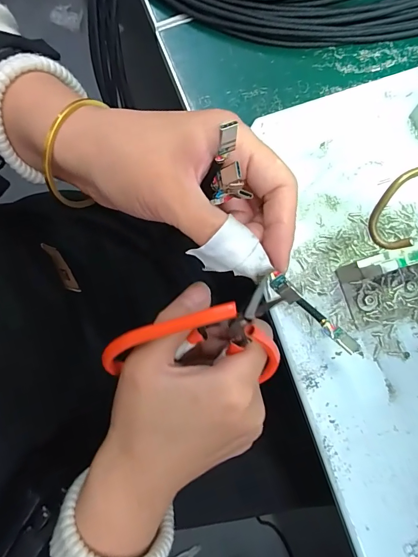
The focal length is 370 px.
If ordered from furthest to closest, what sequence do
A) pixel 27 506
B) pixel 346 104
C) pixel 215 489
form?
pixel 215 489 > pixel 346 104 > pixel 27 506

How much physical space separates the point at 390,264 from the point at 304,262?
0.056 meters

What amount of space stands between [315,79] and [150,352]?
0.736ft

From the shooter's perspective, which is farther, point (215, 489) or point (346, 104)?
point (215, 489)

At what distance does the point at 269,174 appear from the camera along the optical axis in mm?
163

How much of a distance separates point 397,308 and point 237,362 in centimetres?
11.2

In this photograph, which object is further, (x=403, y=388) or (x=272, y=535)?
(x=272, y=535)

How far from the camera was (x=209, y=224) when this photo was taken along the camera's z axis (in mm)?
157

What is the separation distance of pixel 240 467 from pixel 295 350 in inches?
13.97

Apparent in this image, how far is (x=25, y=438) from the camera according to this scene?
212mm

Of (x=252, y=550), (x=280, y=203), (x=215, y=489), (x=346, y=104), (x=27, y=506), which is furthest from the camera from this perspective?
(x=252, y=550)

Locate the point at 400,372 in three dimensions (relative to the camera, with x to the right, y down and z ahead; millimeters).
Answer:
(116, 56, 228)

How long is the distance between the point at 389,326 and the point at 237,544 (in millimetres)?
1087

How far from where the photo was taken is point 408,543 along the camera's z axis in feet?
0.720

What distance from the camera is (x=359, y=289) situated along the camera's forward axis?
0.229 metres

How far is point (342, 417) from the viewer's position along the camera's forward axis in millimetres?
227

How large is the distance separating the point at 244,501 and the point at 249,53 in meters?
0.493

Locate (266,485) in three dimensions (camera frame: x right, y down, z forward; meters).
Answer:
(0.075, 0.267, 0.501)

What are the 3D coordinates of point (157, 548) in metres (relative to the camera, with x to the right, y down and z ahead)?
(-0.029, 0.152, 0.220)

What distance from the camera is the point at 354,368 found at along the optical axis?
22.9 centimetres

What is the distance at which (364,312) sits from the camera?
0.749 ft

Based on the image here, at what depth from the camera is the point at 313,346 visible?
0.231 metres

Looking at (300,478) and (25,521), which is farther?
(300,478)
